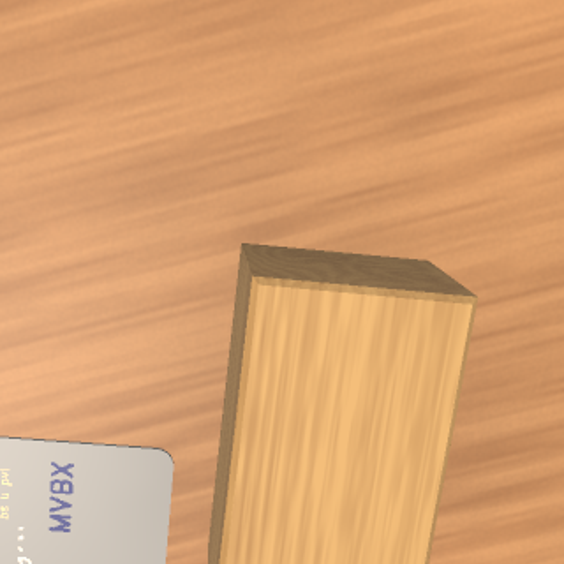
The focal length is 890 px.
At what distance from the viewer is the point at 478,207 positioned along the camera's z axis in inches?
5.99

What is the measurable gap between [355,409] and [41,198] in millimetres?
62

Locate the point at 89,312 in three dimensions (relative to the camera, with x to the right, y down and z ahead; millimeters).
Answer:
(-33, 5, 149)

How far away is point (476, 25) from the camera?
0.146 meters

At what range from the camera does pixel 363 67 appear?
0.477ft

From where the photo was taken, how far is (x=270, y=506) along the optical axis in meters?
0.129

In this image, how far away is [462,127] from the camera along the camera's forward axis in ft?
0.489

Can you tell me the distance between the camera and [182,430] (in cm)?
15.5

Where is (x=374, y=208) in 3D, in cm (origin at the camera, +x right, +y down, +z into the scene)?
(1.5, -1.2, 15.0)

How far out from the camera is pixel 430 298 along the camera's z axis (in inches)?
4.91

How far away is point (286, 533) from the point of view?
0.426 ft

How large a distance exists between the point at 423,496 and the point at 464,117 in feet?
0.200
